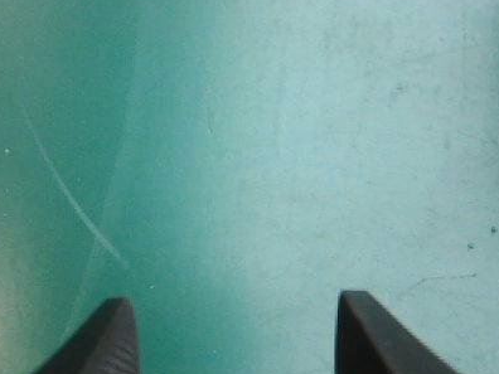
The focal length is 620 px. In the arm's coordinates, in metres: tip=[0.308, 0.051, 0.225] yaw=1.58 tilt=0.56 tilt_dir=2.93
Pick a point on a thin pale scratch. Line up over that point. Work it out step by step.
Thin pale scratch: pixel (88, 223)
Spot straight below the gripper: (189, 315)
Gap right in the picture ~ -0.044 m
Gap up in the picture ~ 0.041 m
Picture right, in the arm's axes = (cos(yaw), sin(yaw)) = (cos(1.58), sin(1.58)) = (-0.009, 1.000)
Picture up, in the arm's axes = (-sin(yaw), cos(yaw)) = (-1.000, -0.009)
Move = gap right * picture right + gap up * picture up = -0.044 * (-0.009, 1.000) + 0.041 * (-1.000, -0.009) = (-0.041, -0.044) m
Target = tip + move = (0.308, 0.051) + (-0.041, -0.044) = (0.267, 0.007) m
Length of the move = sqrt((-0.041)**2 + (-0.044)**2) = 0.060 m
Already lined up (within 0.02 m)? 0.060 >= 0.02, so no
